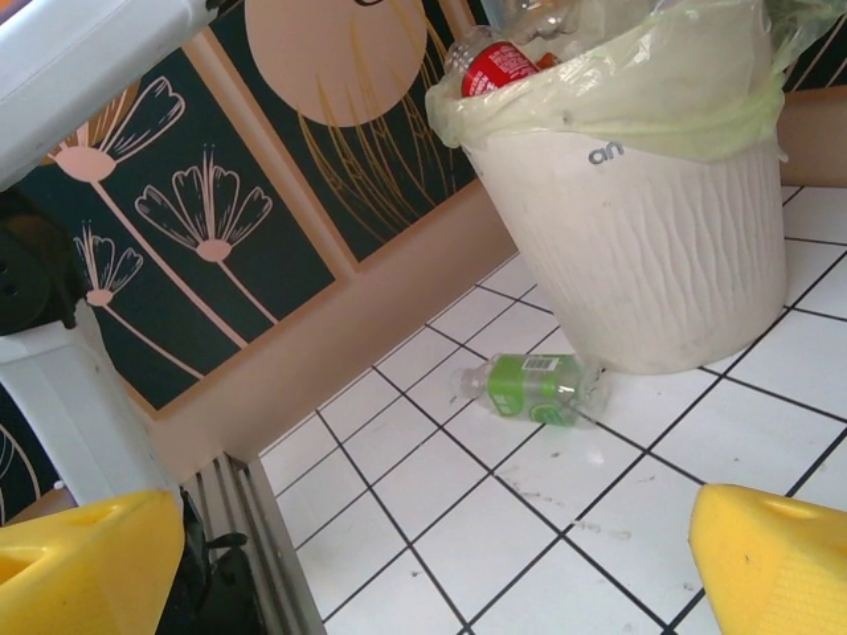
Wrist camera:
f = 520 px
How far ahead of the fingertips is the red label seen at (500, 65), measured along the gripper's pointing direction (cm)? Just the number.
41.7
Find the gripper-frame vertical offset from the pointing axis to the red label seen at (500, 65). (Unit: cm) Just the number. Positive means up.
+7.1
Would you say the bottle seen at (543, 389) is less than 64 centimetres from the gripper's fingertips?
Yes.
Must the end effector translate rightward to align with the red label seen at (500, 65)?
Yes.
